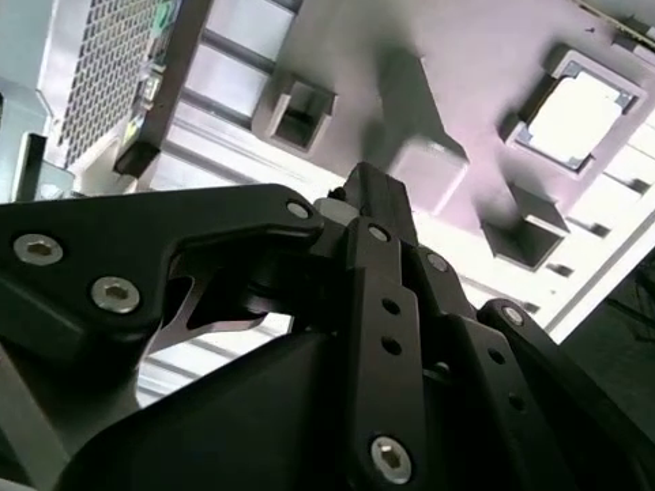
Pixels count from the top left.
- Is the distance from the camera to the point at <541, 299> greater than the distance to the point at <251, 14>? Write 1 for yes and 0 for no.
- 1
- Compute the depth of the point at <319, 30> in camera coordinates. No need to be exact. Answer in a sentence.
- Its depth is about 307 millimeters.
- The point at <202, 172> or the point at <632, 113>, which one's closer? Answer in a sentence.
- It's the point at <632, 113>.
- From this vantage point, how far off is the point at <554, 176>? No need to be exact. Answer in a sentence.
- The point at <554, 176> sits about 351 millimeters away.
- The point at <541, 299> to the point at <202, 172>, how far? No need to be exact. Tell me briefly.
- Roughly 271 millimeters.
- For this image, determine the depth of the point at <618, 333>. No need to be exact. Answer in a sentence.
- The camera is 1516 millimeters from the point at <618, 333>.
